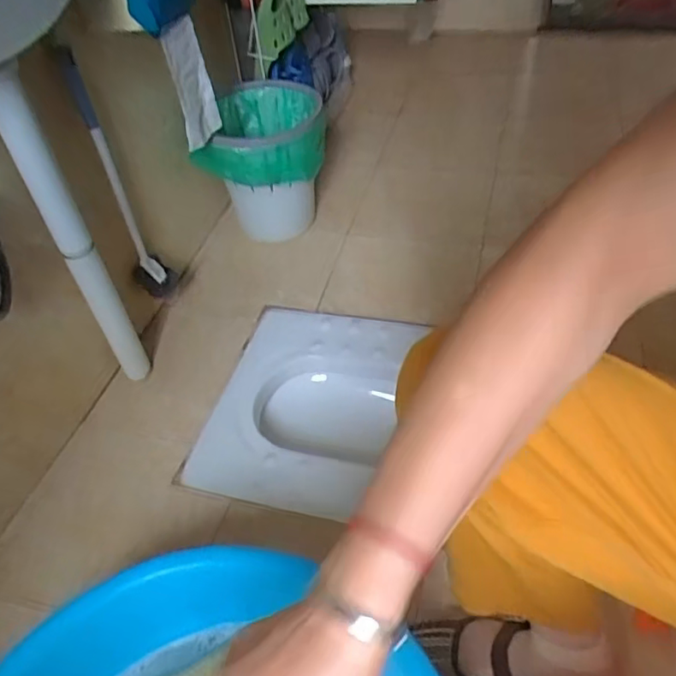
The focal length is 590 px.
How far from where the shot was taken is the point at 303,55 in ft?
5.099

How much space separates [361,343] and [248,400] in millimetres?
231

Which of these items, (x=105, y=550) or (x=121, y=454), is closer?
(x=105, y=550)

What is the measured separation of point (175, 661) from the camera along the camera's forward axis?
70.4 centimetres

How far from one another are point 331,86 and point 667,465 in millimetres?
1527

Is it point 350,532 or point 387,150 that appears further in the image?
point 387,150

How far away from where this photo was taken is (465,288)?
115.9cm

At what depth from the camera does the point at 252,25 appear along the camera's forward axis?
4.083 ft

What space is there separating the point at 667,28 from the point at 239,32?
66.25 inches

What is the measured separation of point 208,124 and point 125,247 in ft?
0.866

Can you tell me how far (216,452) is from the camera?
0.965m

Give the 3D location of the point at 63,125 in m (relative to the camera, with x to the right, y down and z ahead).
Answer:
(-0.399, -0.309, 0.862)

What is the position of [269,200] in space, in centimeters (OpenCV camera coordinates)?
(-14.0, -28.4, 122.5)

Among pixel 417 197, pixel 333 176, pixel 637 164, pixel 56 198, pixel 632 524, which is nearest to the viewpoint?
pixel 637 164

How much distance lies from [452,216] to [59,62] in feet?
3.665

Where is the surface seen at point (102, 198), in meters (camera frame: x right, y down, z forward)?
(-0.390, -0.232, 0.982)

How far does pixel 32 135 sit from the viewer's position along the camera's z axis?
2.475ft

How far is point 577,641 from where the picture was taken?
0.594 metres

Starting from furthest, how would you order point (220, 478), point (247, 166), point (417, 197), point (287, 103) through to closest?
point (417, 197)
point (287, 103)
point (247, 166)
point (220, 478)

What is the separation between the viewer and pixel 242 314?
46.54 inches

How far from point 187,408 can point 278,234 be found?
46.6cm

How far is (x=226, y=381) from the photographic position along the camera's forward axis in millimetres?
1115

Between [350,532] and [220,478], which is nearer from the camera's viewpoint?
[350,532]
